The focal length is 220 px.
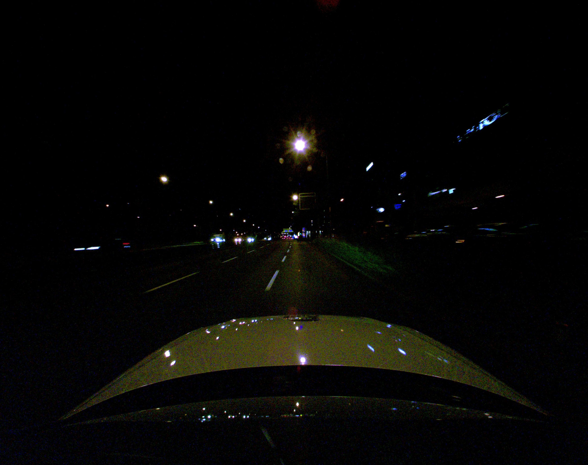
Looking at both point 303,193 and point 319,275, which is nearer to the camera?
point 319,275

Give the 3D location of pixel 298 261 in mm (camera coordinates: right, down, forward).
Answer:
(3, 1617, 11858)

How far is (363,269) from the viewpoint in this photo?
8.21m

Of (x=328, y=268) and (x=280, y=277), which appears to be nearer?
(x=280, y=277)

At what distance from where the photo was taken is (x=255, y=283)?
22.5 feet

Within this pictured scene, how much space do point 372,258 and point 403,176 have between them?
3216 mm

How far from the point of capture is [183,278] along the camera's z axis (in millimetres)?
7519

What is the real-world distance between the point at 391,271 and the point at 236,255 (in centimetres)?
1166

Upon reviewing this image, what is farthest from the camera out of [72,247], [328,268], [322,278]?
[72,247]

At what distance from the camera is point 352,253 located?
35.6ft

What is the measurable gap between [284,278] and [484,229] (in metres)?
11.8

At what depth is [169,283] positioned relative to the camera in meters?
6.85

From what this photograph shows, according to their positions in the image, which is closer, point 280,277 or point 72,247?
point 280,277

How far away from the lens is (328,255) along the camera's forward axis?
1465cm

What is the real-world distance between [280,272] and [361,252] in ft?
12.9

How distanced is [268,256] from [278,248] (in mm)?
8105

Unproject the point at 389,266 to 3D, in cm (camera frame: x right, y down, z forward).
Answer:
(272, 104, 653)

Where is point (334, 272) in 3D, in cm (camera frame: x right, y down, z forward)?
(140, 157, 855)

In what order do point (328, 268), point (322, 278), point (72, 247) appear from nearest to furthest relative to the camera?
point (322, 278)
point (328, 268)
point (72, 247)

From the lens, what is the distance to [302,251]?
1847cm

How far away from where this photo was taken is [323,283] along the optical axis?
6.66 m

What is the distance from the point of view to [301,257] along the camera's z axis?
1419 centimetres

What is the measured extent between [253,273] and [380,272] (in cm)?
459
